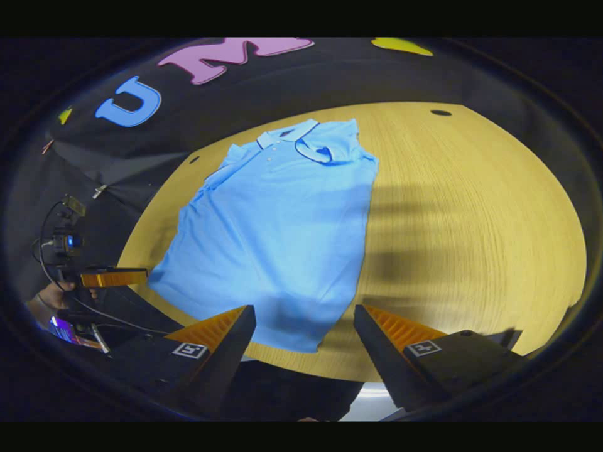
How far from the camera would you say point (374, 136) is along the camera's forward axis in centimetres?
35.5

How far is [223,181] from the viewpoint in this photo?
442 millimetres

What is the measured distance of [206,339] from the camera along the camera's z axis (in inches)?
3.25

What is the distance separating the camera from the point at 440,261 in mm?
181

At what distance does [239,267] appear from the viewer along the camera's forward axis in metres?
0.274

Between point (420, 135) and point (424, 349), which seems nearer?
point (424, 349)

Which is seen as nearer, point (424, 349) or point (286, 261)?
point (424, 349)

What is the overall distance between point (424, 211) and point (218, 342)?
26.4 centimetres

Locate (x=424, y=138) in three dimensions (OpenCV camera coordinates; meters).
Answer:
(0.240, -0.197, 0.304)

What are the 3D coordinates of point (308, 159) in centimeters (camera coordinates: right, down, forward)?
(1.4, -14.8, 37.0)

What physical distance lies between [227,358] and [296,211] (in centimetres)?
24.5

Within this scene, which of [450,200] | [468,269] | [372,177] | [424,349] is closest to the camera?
[424,349]

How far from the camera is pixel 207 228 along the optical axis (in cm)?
36.4

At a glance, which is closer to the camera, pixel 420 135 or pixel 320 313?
pixel 320 313

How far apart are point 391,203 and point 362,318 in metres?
0.184

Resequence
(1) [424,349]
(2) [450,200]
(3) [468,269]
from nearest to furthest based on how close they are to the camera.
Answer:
(1) [424,349], (3) [468,269], (2) [450,200]

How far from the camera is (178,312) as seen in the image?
0.842 ft

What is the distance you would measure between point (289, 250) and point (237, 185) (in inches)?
9.49

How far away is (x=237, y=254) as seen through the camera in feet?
0.950

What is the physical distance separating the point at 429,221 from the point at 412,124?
0.297 meters

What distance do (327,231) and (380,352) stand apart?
18.5 centimetres

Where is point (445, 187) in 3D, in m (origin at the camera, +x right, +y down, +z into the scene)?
(0.206, -0.065, 0.230)

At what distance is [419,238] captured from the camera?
0.679 ft
